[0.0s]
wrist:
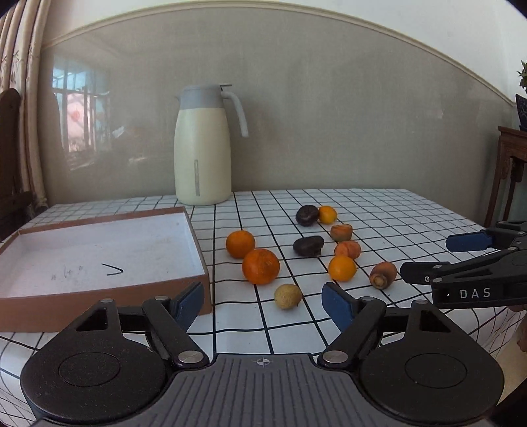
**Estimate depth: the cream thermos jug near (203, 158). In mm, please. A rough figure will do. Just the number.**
500

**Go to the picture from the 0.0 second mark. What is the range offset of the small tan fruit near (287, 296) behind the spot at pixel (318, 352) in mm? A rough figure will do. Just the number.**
46

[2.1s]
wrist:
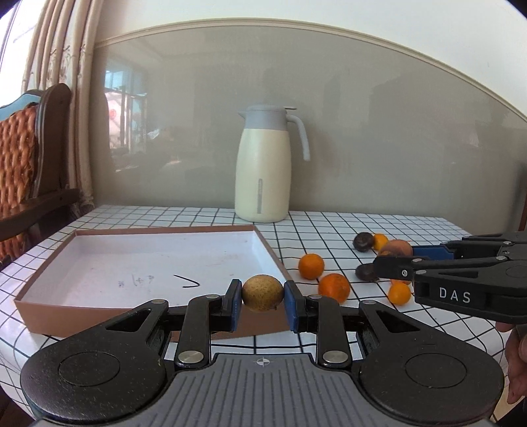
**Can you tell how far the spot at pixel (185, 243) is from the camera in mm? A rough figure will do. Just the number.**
406

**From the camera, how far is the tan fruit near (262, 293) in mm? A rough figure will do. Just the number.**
138

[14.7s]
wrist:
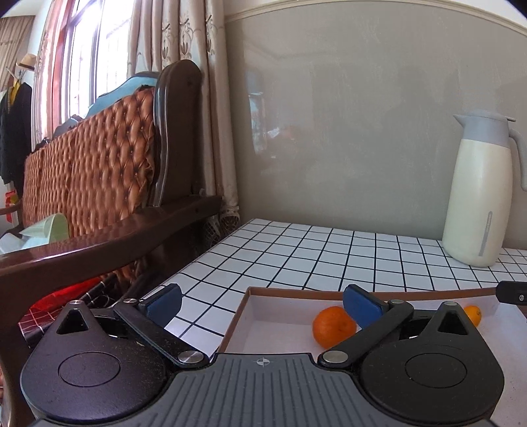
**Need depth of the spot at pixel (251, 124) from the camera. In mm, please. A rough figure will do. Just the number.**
568

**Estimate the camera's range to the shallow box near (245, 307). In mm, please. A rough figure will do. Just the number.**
236

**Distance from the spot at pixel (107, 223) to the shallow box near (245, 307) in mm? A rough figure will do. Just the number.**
471

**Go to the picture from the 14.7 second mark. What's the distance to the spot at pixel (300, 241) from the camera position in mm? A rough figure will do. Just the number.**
469

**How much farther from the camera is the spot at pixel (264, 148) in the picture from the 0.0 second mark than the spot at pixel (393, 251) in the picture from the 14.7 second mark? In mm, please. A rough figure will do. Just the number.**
250

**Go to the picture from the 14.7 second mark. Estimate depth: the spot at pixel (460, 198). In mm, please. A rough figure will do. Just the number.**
321

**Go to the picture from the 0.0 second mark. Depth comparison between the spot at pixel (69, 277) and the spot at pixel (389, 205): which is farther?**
spot at pixel (389, 205)

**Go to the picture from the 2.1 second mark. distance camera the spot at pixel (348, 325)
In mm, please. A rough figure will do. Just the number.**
91

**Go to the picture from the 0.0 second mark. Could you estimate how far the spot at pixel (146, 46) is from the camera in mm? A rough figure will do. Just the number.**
487

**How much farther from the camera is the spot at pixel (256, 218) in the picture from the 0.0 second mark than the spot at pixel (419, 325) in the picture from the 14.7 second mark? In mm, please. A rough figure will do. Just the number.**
401

